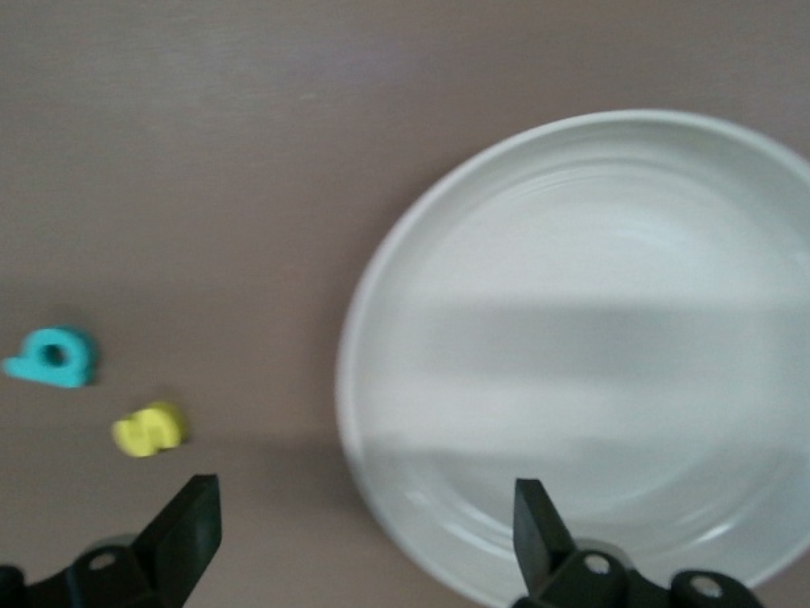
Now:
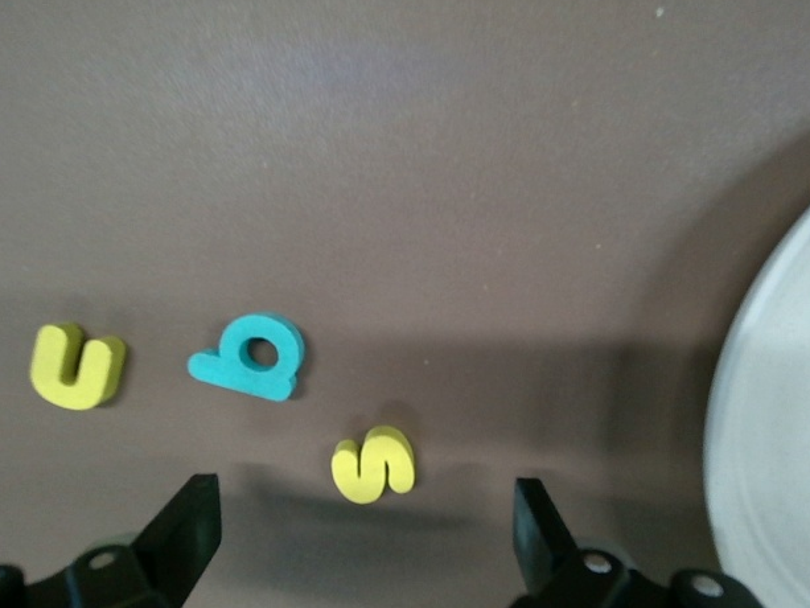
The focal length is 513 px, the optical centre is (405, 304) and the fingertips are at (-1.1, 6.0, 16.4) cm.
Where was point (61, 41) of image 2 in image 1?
out of view
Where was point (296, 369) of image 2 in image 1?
[84, 365]
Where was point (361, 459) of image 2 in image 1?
[138, 426]
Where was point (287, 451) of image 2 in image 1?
[81, 421]
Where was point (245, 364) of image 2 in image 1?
[42, 363]
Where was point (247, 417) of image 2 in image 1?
[48, 399]
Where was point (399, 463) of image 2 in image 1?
[168, 427]
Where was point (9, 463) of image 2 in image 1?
out of view
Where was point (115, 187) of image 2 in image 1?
out of view
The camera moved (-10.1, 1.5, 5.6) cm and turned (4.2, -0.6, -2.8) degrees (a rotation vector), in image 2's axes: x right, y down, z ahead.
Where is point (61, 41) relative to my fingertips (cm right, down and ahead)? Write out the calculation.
In image 1: out of view, so can't triangulate
Depth ~ 14.9 cm
Right of the camera = (x - centre x) * depth / focal length = (61 - 405) * 14.9 / 513 = -10.0 cm
Down from the camera = (y - centre y) * depth / focal length = (41 - 304) * 14.9 / 513 = -7.6 cm
From the fingertips = (right, down, depth) - fingertips = (-10.0, -7.6, 14.9) - (-1.1, 6.0, 16.4) = (-8.9, -13.6, -1.5) cm
Between the fingers? no
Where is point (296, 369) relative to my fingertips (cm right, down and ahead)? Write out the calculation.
In image 1: (84, 365)
Lens distortion: small
Corrected for the turn = (84, 365) rotated by (-4.2, 0.6, 2.8) degrees = (85, 387)
Shift in x = 85 - 296 = -211 px
Pixels from centre = 85 - 405 = -320 px
Depth = (focal length * move right - pixels from centre * move ahead) / shift = (513 * (-10.1) - (-320) * 5.6) / (-211) = (-5181.3 - (-1792)) / (-211) = -3389.3 / (-211) = 16.1 cm
Right of the camera = (x - centre x) * depth / focal length = (296 - 405) * 16.1 / 513 = -3.4 cm
Down from the camera = (y - centre y) * depth / focal length = (369 - 304) * 16.1 / 513 = 2.0 cm
From the fingertips = (right, down, depth) - fingertips = (-3.4, 2.0, 16.1) - (-1.1, 6.0, 16.4) = (-2.3, -4.0, -0.3) cm
Between the fingers? no
